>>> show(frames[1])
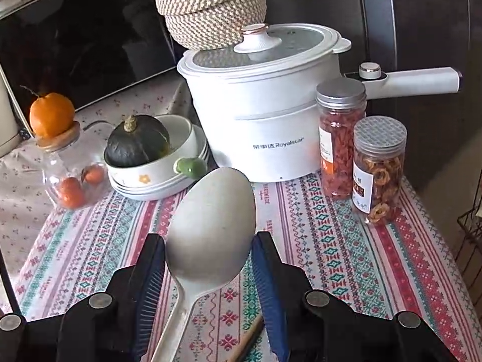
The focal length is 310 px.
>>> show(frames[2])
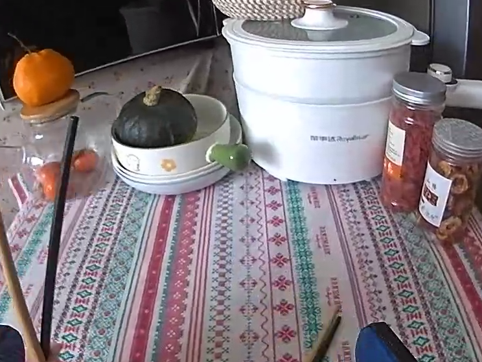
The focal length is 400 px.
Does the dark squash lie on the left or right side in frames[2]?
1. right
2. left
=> 2
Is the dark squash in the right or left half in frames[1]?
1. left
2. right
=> 1
